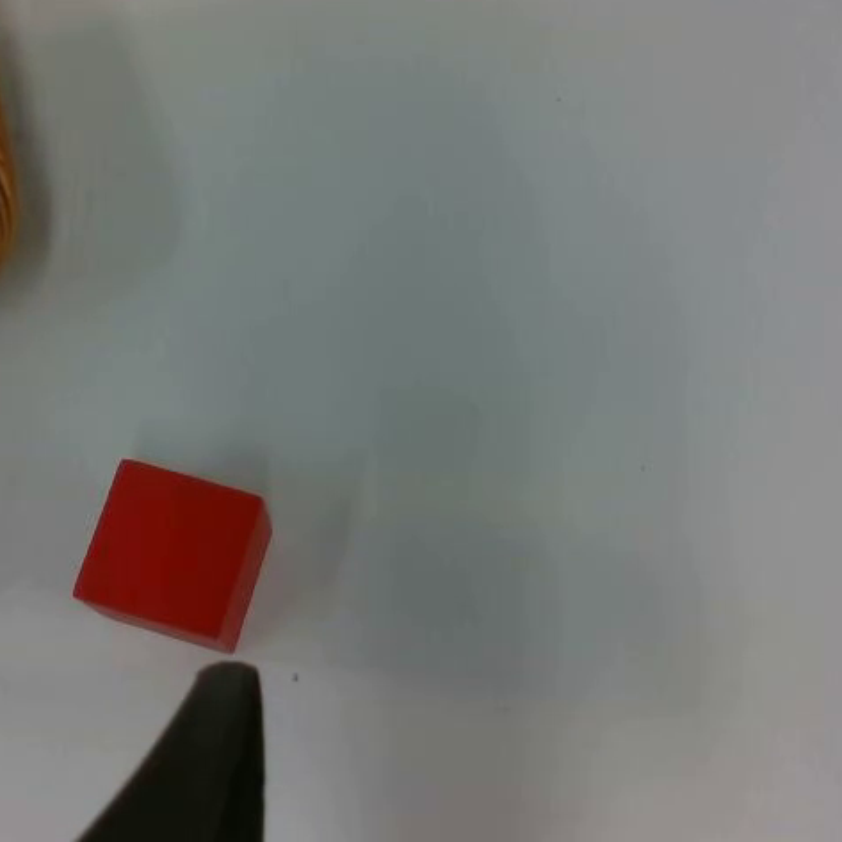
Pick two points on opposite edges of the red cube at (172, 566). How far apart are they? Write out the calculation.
Actual size: about 5.1 cm
Edge pixels: (151, 630), (201, 479)
Size in pixels = sqrt((201 - 151)^2 + (630 - 479)^2) = 159 px
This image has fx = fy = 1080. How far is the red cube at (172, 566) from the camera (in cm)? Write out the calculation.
Depth = focal length * actual size / size in pixels = 1080 * 5.1 / 159 = 34.6 cm
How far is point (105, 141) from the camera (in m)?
0.45
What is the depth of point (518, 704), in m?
0.38
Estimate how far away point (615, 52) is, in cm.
45.9
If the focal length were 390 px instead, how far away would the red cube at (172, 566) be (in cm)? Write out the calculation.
Depth = focal length * actual size / size in pixels = 390 * 5.1 / 159 = 12.5 cm
